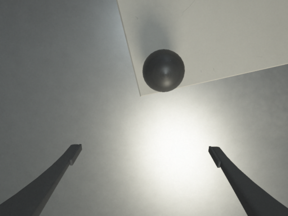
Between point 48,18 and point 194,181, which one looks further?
point 194,181

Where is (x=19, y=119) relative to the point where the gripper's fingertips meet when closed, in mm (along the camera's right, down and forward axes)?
(-645, 33, 854)

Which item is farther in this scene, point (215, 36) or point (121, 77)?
point (121, 77)

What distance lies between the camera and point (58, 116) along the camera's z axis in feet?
3.198

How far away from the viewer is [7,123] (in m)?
0.987

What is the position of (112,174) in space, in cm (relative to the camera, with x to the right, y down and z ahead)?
(-18.4, 38.3, 110.0)

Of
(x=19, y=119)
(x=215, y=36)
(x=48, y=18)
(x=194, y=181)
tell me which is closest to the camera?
(x=215, y=36)

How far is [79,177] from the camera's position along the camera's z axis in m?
1.110

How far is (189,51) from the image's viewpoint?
0.273m

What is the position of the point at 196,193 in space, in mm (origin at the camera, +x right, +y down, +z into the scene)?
(319, 518, 1150)

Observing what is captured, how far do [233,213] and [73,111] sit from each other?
1.165m

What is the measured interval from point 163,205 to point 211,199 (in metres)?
0.299

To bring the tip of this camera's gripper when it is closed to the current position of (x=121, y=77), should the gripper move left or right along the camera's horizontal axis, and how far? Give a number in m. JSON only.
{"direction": "left", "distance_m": 0.107}

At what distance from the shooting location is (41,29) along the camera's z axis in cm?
83.1

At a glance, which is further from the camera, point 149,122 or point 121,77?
point 149,122

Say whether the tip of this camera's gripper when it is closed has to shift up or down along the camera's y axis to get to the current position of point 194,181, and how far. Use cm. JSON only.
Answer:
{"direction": "down", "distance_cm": 40.9}

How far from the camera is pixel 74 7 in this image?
800 millimetres

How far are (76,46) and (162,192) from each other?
94.1 cm

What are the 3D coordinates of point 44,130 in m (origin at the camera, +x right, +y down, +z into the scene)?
(-0.526, 0.120, 1.003)

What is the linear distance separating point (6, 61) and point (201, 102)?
37.26 inches

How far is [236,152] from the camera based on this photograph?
41.30 inches

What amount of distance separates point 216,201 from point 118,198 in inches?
24.01

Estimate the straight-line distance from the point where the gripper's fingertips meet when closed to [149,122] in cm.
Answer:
86.0

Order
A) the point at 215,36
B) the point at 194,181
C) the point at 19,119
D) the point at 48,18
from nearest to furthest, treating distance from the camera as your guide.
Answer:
1. the point at 215,36
2. the point at 48,18
3. the point at 19,119
4. the point at 194,181

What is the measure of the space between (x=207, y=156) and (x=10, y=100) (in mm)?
1072

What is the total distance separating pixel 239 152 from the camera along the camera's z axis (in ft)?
3.442

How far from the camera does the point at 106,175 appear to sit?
1103 millimetres
